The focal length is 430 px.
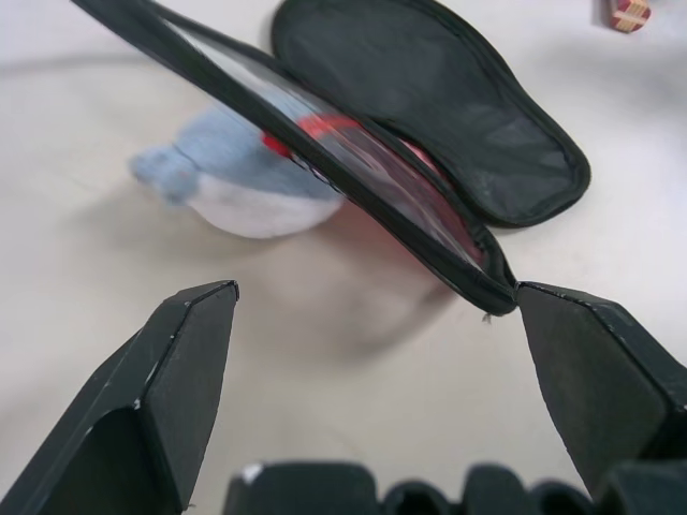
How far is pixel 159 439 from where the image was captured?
0.061 metres

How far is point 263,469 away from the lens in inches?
2.13

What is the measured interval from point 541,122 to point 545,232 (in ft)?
0.301

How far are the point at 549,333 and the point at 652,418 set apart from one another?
0.099 ft

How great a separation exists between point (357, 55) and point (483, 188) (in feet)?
0.453

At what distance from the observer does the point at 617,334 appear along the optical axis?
0.069 meters

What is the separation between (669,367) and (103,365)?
3.40 inches

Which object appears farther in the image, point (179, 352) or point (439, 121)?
point (439, 121)

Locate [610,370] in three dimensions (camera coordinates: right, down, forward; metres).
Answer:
(0.044, 0.018, 0.069)

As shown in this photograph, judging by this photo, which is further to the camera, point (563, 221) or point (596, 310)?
point (563, 221)

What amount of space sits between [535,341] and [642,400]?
34mm

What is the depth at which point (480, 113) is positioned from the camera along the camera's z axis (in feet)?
0.972

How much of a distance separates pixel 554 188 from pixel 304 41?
0.658 feet

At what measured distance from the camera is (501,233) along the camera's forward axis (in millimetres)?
250

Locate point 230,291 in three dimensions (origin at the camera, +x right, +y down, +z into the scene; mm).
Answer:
(-26, 7, 98)

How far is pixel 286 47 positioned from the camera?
0.297 meters

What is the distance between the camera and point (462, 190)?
0.838 ft

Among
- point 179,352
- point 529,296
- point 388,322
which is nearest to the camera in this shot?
point 179,352

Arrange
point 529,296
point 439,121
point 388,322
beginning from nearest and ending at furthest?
point 529,296
point 388,322
point 439,121

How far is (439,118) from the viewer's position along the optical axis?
0.938 ft

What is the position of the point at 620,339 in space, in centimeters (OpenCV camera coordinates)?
(4.5, 1.3, 6.8)

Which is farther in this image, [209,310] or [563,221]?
[563,221]

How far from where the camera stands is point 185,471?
2.69 inches
